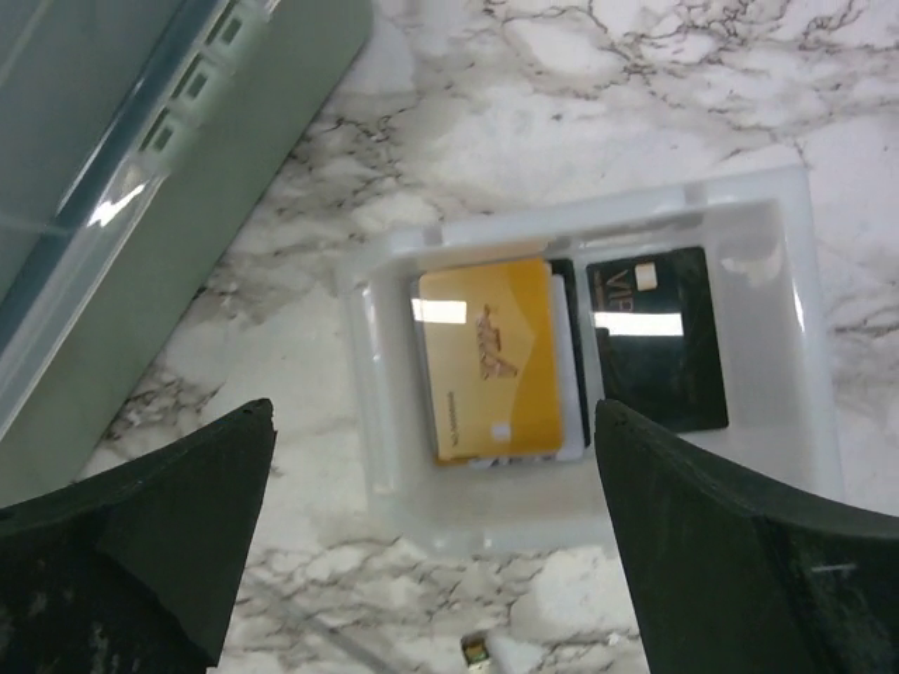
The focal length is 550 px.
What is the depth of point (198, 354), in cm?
29.8
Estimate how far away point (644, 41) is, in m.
0.255
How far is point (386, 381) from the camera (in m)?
0.241
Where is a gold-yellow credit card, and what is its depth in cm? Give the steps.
Position in the image: (482, 316)
Edges: (428, 368), (553, 354)
Span in pixels = sqrt((553 - 428)**2 + (368 - 354)**2) = 126 px
Actual span ~ 5.7 cm
Depth = focal length * actual span / span in pixels = 550 * 5.7 / 126 = 24.9 cm
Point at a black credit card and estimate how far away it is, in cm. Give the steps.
Position in the image: (653, 315)
Edges: (600, 353), (715, 336)
Span in pixels = sqrt((715 - 600)**2 + (353 - 336)**2) = 116 px
Actual span ~ 5.3 cm
Depth = focal length * actual span / span in pixels = 550 * 5.3 / 116 = 25.1 cm
